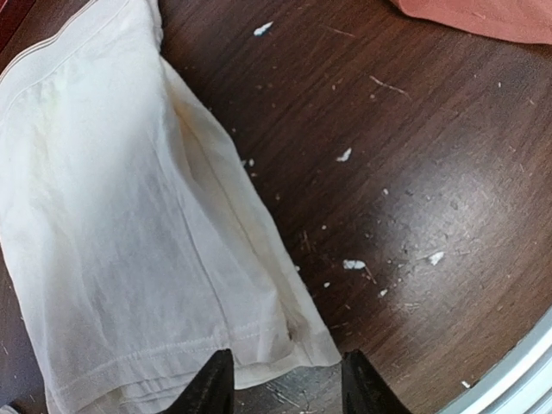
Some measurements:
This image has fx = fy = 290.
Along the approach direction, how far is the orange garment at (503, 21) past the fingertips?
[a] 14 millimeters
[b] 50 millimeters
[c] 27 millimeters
b
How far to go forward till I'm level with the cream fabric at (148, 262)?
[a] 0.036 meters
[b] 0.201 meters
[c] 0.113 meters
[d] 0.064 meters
a
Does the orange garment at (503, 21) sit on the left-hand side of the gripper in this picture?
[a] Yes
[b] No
b
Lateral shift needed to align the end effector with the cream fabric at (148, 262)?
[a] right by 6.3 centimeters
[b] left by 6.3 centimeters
b
